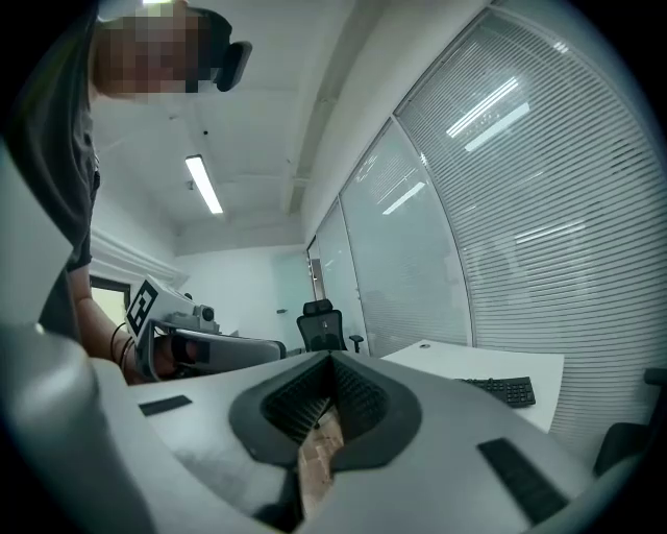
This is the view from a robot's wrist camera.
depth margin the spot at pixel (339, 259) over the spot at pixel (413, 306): 1.01 meters
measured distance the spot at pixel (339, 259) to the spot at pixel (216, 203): 2.04 meters
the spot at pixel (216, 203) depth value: 1.95 meters
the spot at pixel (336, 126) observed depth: 1.57 meters
